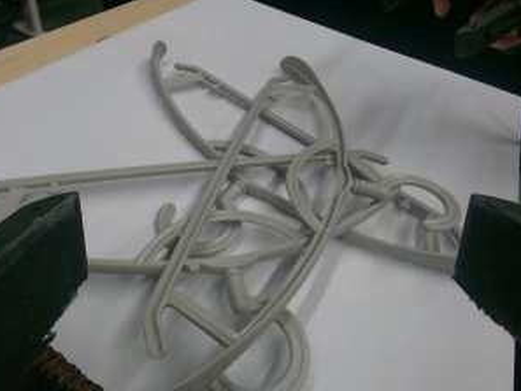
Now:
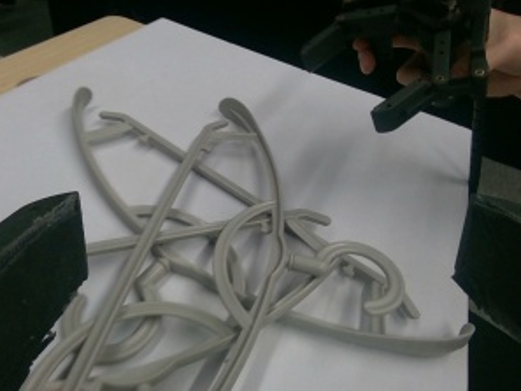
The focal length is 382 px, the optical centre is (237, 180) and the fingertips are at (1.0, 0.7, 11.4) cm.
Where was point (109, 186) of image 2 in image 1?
[188, 123]
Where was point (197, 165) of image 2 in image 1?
[264, 111]
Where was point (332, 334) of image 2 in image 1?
[390, 252]
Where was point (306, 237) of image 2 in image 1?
[366, 172]
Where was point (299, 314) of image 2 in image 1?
[361, 234]
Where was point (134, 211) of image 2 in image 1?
[211, 143]
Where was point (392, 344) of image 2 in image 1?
[445, 261]
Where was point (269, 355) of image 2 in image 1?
[334, 264]
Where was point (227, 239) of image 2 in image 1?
[296, 168]
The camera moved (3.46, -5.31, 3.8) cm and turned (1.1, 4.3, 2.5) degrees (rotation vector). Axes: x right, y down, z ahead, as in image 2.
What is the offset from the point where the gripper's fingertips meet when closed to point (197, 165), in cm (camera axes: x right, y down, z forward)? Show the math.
Match in image 1: (264, 111)
Lens distortion: small
With the camera's turn undone = (264, 111) rotated by (-1.1, -4.3, -2.5) degrees = (232, 118)
Shift in y = 118 − 165 = -47 px
Pixels from centre = 118 − 180 = -62 px
Depth = (focal length × move down − pixels from centre × move ahead) ÷ shift = (382 × (-5.31) − (-62) × 3.8) ÷ (-47) = (-2028.42 − (-235.6)) ÷ (-47) = -1792.82 ÷ (-47) = 38.1 cm
Right of the camera = (x − centre x) × depth ÷ focal length = (197 − 237) × 38.1 ÷ 382 = -4.0 cm
Down from the camera = (y − centre y) × depth ÷ focal length = (165 − 180) × 38.1 ÷ 382 = -1.5 cm
From the fingertips = (right, down, depth) − fingertips = (-4.0, -1.5, 38.1) − (1.0, 0.7, 11.4) = (-5.0, -2.2, 26.7) cm
Between the fingers? no
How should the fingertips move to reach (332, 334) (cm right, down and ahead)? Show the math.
Match in image 1: (390, 252)
Lens distortion: small
With the camera's turn undone = (390, 252) rotated by (-1.1, -4.3, -2.5) degrees = (361, 252)
Shift in y = 252 − 334 = -82 px
Pixels from centre = 252 − 180 = 72 px
Depth = (focal length × move down − pixels from centre × move ahead) ÷ shift = (382 × (-5.31) − 72 × 3.8) ÷ (-82) = (-2028.42 − 273.6) ÷ (-82) = -2302.02 ÷ (-82) = 28.1 cm
Right of the camera = (x − centre x) × depth ÷ focal length = (332 − 237) × 28.1 ÷ 382 = 7.0 cm
Down from the camera = (y − centre y) × depth ÷ focal length = (334 − 180) × 28.1 ÷ 382 = 11.3 cm
From the fingertips = (right, down, depth) − fingertips = (7.0, 11.3, 28.1) − (1.0, 0.7, 11.4) = (6.0, 10.6, 16.7) cm
Between the fingers? no
